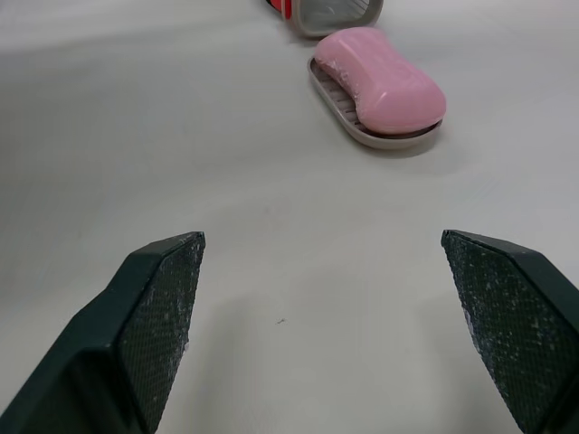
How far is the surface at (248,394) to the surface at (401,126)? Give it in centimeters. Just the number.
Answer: 14.2
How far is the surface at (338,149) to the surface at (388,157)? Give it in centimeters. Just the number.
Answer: 2.7
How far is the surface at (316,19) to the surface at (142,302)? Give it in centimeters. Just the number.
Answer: 27.3
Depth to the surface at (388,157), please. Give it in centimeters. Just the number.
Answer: 18.5
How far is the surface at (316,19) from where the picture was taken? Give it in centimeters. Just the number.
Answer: 27.2
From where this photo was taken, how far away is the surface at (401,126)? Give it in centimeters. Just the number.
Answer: 17.9
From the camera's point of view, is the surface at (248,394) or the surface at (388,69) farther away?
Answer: surface at (388,69)
